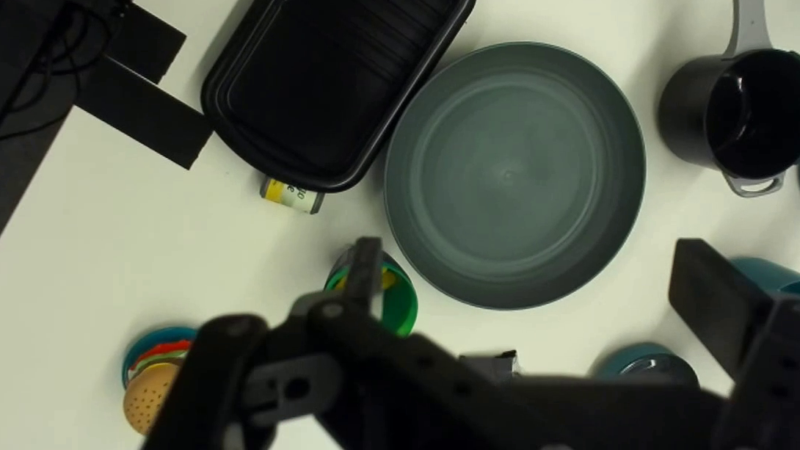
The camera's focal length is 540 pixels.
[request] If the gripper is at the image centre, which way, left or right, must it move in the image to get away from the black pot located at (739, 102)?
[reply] Left
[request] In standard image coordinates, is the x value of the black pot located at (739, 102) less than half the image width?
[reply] No
